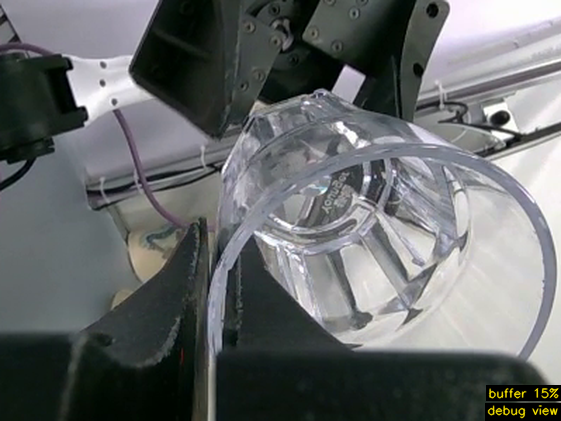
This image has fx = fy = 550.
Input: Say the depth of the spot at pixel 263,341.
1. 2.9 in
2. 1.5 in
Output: 1
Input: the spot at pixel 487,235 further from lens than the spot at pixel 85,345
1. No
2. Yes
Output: 2
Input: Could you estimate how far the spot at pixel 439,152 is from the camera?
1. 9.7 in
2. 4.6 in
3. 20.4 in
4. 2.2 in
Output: 2
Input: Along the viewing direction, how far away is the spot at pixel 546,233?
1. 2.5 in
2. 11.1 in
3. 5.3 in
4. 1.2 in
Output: 3
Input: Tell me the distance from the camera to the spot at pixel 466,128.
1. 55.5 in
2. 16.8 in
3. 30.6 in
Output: 3
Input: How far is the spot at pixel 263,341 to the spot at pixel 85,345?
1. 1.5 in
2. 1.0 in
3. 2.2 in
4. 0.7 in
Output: 1
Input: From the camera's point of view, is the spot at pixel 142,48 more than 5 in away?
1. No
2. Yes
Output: 2
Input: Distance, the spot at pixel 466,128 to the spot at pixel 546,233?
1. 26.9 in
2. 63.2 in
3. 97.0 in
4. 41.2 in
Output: 1
